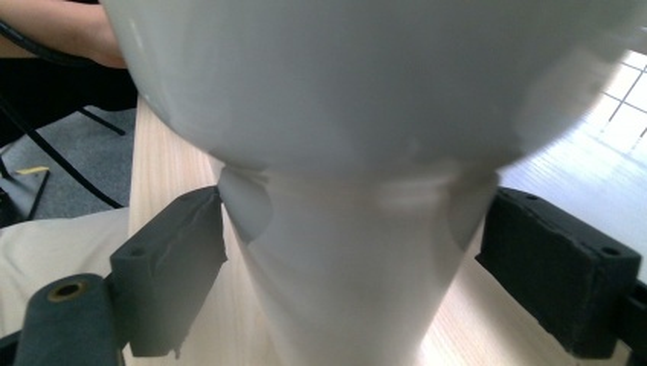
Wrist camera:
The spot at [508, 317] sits 17.8 cm from the camera.
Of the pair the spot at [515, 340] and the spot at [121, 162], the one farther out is the spot at [121, 162].
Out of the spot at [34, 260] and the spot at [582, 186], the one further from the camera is the spot at [34, 260].
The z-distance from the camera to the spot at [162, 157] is 28.7 cm.
